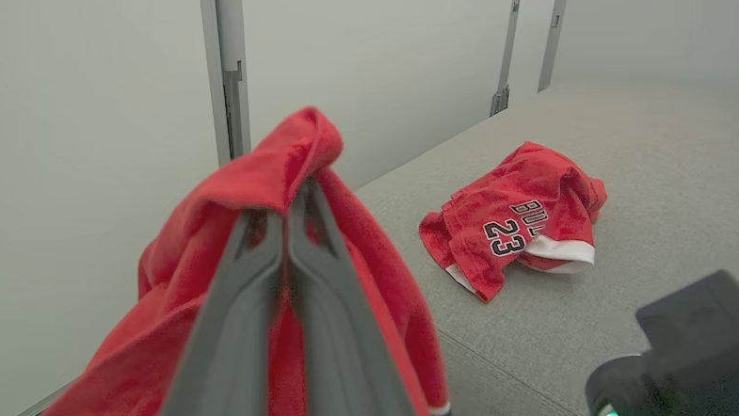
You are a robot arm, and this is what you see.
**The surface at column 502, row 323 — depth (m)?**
Looks like 0.462 metres.

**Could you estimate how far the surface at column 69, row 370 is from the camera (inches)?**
Somewhere near 26.2 inches.

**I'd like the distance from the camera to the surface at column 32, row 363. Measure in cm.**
61.2 centimetres, roughly.

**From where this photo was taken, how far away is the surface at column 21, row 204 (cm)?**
Roughly 52.0 centimetres from the viewpoint.

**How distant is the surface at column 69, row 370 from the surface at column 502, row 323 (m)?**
About 0.628 metres.

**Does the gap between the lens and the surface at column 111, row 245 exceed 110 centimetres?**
No.

